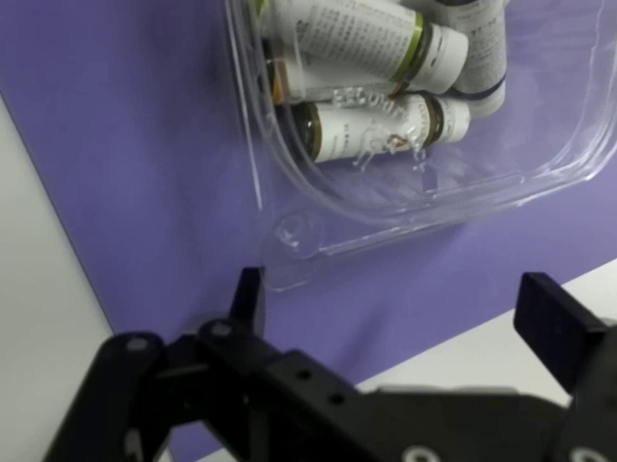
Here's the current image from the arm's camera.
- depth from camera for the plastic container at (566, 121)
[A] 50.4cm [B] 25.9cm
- [B]
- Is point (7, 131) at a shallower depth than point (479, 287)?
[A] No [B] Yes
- [B]
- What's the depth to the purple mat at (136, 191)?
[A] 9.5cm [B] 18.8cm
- [B]
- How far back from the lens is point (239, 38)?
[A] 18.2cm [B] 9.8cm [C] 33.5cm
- [A]
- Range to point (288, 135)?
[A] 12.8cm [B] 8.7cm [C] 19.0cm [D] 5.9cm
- [C]
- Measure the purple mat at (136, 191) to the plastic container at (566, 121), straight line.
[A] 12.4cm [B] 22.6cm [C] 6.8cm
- [B]
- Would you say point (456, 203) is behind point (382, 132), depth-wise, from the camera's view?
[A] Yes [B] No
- [A]
